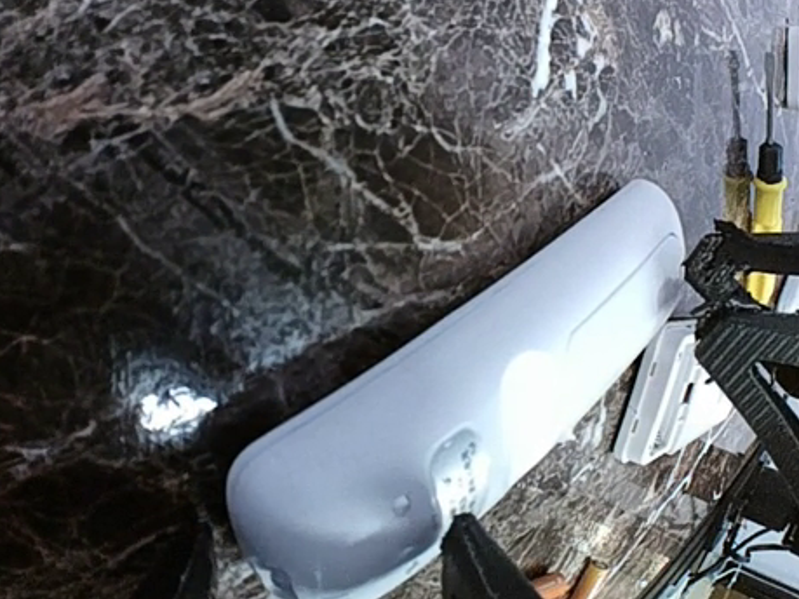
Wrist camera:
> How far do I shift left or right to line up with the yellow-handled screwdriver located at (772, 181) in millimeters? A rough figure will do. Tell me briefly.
About 229 mm to the right, I think.
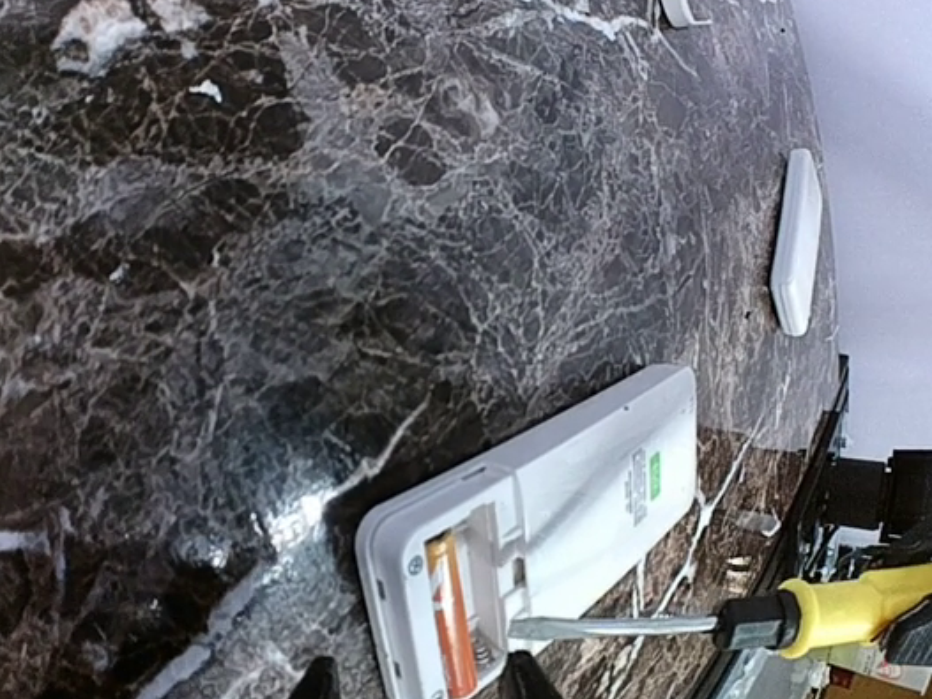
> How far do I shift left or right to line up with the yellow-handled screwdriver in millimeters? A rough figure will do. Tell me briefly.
About 86 mm to the right, I think.
